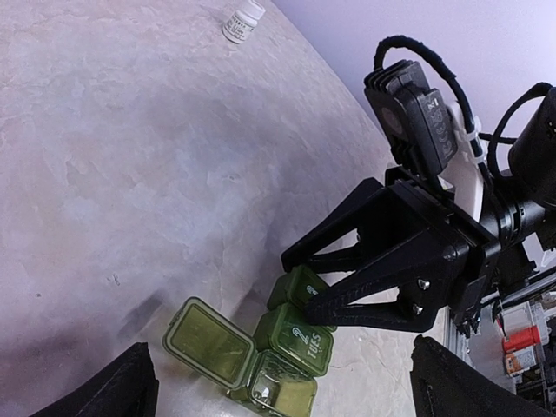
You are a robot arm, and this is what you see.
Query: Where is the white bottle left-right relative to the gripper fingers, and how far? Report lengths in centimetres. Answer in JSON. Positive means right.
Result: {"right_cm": -4.3}
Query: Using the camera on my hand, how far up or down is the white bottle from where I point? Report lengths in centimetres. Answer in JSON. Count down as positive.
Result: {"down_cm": -13.9}
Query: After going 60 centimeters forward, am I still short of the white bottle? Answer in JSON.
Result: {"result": false}
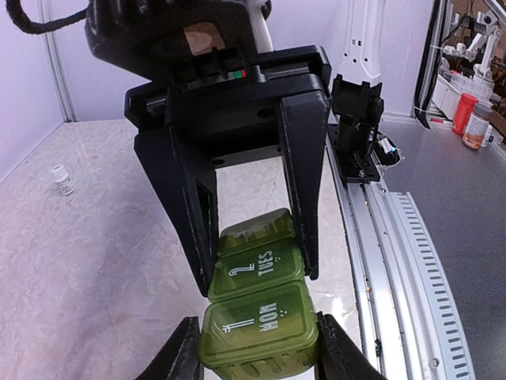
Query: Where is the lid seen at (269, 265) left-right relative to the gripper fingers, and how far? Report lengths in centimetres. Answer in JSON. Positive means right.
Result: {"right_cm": 0.5}
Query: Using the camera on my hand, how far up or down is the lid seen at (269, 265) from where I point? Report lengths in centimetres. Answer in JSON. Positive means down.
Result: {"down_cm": -1.2}
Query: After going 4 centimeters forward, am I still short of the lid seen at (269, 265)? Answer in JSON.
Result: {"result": false}
